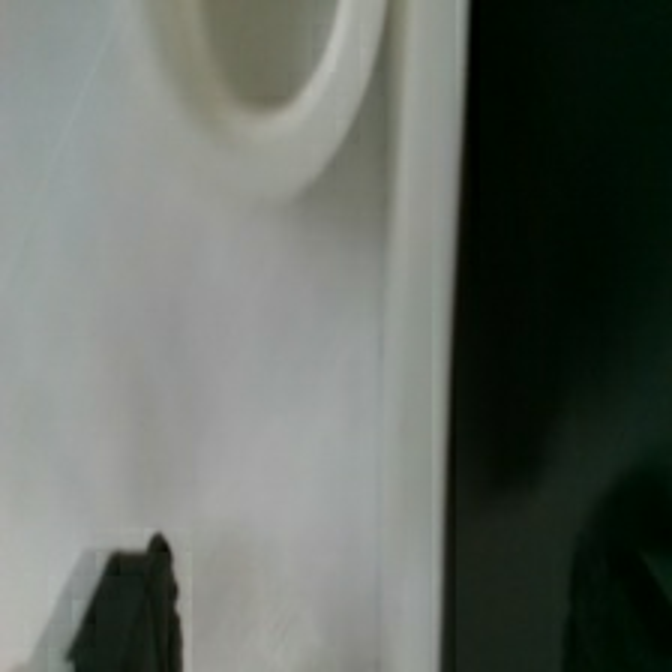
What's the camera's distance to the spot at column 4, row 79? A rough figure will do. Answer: 96 millimeters
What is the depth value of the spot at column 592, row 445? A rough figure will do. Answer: 107 millimeters
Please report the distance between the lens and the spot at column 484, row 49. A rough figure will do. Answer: 93 millimeters
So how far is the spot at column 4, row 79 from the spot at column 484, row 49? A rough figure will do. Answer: 97 millimeters
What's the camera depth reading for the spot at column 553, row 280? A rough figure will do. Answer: 101 millimeters
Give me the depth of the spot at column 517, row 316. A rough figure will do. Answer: 102 millimeters
